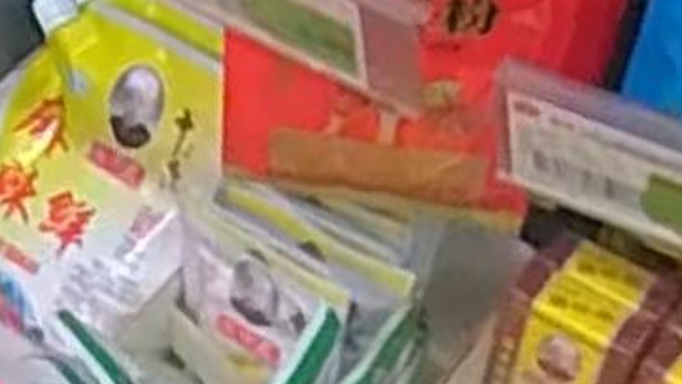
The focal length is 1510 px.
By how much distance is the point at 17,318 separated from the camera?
750 mm

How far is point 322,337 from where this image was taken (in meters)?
0.615

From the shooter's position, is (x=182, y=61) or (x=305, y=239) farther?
(x=182, y=61)

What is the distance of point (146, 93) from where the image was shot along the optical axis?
730 millimetres

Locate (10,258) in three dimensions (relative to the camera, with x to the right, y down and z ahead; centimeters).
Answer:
(-16.5, 3.3, 75.3)

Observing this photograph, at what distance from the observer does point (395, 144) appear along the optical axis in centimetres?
58.0

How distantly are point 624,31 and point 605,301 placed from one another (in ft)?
0.536

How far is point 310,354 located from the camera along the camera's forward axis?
61.1 cm

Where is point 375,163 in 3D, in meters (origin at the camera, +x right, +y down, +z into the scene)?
(0.013, -0.011, 0.594)

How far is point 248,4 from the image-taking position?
446mm

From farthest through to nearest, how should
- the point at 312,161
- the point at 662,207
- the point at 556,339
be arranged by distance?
1. the point at 556,339
2. the point at 312,161
3. the point at 662,207

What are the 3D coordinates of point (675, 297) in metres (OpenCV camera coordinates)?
(0.147, 0.047, 0.674)

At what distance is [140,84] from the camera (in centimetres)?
73.0

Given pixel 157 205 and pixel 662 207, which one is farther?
pixel 157 205

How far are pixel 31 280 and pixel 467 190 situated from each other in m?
0.256

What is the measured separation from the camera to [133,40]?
2.412ft

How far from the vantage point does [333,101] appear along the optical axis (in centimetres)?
57.0

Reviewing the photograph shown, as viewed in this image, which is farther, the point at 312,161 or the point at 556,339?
the point at 556,339

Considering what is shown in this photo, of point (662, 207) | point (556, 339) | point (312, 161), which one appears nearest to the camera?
point (662, 207)

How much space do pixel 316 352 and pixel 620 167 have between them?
0.814ft

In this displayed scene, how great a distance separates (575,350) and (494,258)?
66mm

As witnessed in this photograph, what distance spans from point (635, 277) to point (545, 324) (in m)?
0.045

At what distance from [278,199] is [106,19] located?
0.485 feet
